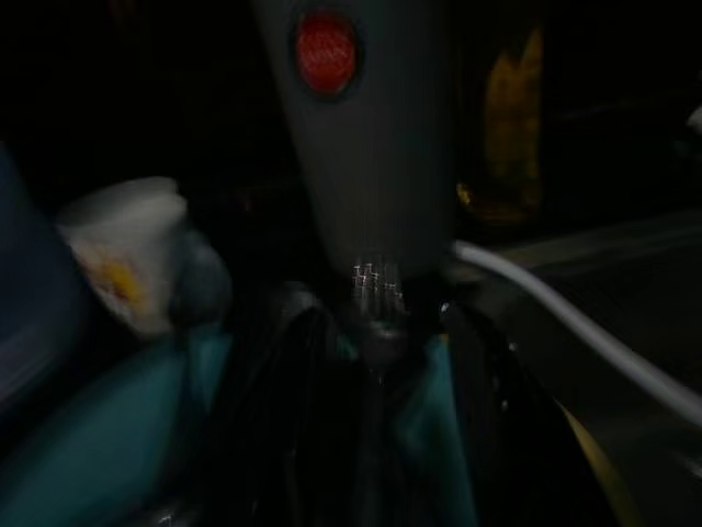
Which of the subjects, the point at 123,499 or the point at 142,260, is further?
the point at 142,260

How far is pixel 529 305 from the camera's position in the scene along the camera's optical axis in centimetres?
32.3

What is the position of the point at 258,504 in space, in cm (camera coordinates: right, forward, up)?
(-1.2, 6.0, -3.3)

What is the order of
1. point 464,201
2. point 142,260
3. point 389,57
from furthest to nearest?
point 464,201
point 142,260
point 389,57

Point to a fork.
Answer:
(377, 295)

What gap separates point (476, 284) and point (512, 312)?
0.032 meters

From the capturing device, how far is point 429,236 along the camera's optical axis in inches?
12.11

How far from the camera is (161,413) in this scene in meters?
0.214

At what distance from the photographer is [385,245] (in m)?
0.301

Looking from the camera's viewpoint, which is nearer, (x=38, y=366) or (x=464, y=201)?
(x=38, y=366)

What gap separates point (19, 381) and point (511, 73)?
15.26 inches

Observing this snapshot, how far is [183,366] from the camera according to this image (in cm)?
23.4

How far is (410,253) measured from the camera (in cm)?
30.6

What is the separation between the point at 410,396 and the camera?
0.183 m

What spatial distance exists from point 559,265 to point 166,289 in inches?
11.07

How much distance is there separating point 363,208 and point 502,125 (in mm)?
127

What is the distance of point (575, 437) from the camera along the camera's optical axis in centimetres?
6.9

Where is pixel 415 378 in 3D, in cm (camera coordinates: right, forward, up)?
(2.9, 19.2, -5.1)
